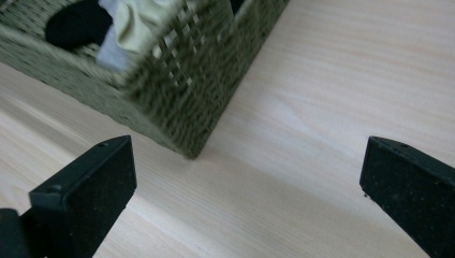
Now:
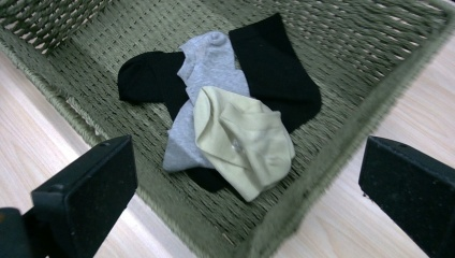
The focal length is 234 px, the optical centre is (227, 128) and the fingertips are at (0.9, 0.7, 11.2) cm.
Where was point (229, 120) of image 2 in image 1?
[147, 10]
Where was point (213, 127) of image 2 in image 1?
[135, 28]
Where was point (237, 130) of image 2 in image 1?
[157, 17]
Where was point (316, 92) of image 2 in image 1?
out of view
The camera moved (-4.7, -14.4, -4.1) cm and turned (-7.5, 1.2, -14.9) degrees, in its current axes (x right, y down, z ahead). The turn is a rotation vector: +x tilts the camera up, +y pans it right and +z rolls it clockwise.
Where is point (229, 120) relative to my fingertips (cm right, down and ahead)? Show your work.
Same point in image 1: (147, 10)
Lens distortion: small
Without the rotation = (147, 10) rotated by (7.5, -1.2, 14.9) degrees = (175, -52)
Parallax in y = -52 − 120 = -172 px
Pixels from centre = -52 − 128 = -180 px
Depth = (focal length × move down − pixels from centre × move ahead) / parallax = (234 × (-14.4) − (-180) × (-4.1)) / (-172) = (-3369.6 − 738) / (-172) = -4107.6 / (-172) = 23.9 cm
Right of the camera = (x − centre x) × depth / focal length = (229 − 227) × 23.9 / 234 = 0.2 cm
Down from the camera = (y − centre y) × depth / focal length = (120 − 128) × 23.9 / 234 = -0.8 cm
From the fingertips = (right, down, depth) − fingertips = (0.2, -0.8, 23.9) − (0.9, 0.7, 11.2) = (-0.7, -1.5, 12.7) cm
Between the fingers? no
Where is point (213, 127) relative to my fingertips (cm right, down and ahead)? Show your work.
Same point in image 1: (135, 28)
Lens distortion: small
Without the rotation = (135, 28) rotated by (7.5, -1.2, 14.9) degrees = (158, -35)
Parallax in y = -35 − 127 = -162 px
Pixels from centre = -35 − 128 = -163 px
Depth = (focal length × move down − pixels from centre × move ahead) / parallax = (234 × (-14.4) − (-163) × (-4.1)) / (-162) = (-3369.6 − 668.3) / (-162) = -4037.9 / (-162) = 24.9 cm
Right of the camera = (x − centre x) × depth / focal length = (213 − 227) × 24.9 / 234 = -1.5 cm
Down from the camera = (y − centre y) × depth / focal length = (127 − 128) × 24.9 / 234 = -0.1 cm
From the fingertips = (right, down, depth) − fingertips = (-1.5, -0.1, 24.9) − (0.9, 0.7, 11.2) = (-2.4, -0.8, 13.7) cm
Between the fingers? no
